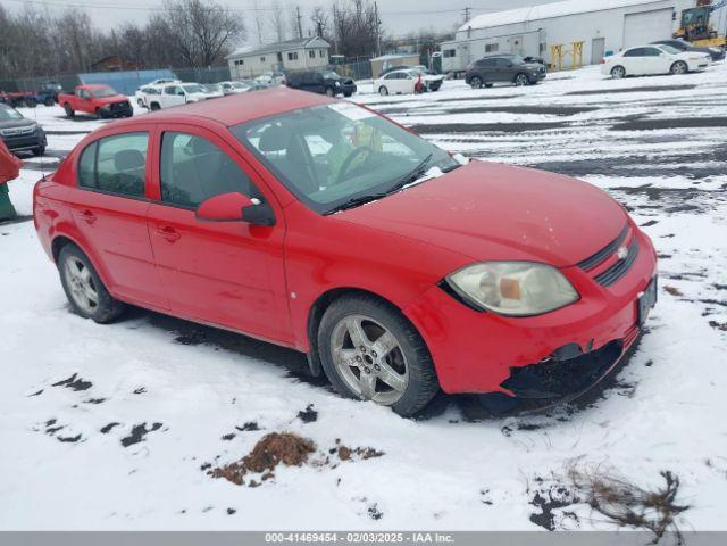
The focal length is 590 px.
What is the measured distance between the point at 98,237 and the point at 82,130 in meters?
22.1

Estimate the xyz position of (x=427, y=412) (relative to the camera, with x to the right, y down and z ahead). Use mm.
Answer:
(360, 781, 3318)

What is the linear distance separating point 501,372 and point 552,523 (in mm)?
696

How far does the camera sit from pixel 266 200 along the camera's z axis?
11.5ft

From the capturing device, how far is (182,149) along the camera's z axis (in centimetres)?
402

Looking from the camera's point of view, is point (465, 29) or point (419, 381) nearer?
point (419, 381)

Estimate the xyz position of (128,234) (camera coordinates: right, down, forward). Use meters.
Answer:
(-1.71, -0.28, 4.30)

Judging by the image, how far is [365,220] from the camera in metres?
3.22

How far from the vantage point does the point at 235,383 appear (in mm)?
3857

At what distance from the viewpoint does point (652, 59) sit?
2675 centimetres

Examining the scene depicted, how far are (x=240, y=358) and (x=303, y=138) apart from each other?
5.30 feet

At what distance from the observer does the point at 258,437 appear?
3258 mm

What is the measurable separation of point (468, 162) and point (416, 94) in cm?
2897

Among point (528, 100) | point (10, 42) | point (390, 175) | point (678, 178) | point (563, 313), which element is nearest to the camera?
point (563, 313)

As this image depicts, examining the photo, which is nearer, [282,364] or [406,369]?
[406,369]

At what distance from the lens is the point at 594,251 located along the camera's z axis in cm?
305

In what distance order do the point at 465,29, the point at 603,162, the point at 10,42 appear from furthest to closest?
the point at 10,42
the point at 465,29
the point at 603,162

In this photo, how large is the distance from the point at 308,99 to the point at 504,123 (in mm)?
11839

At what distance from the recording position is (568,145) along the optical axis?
36.5ft

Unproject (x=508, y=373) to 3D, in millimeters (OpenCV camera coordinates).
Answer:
(696, 483, 2840)

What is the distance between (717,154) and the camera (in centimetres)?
895

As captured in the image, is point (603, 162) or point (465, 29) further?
point (465, 29)

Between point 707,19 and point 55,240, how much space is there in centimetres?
4672
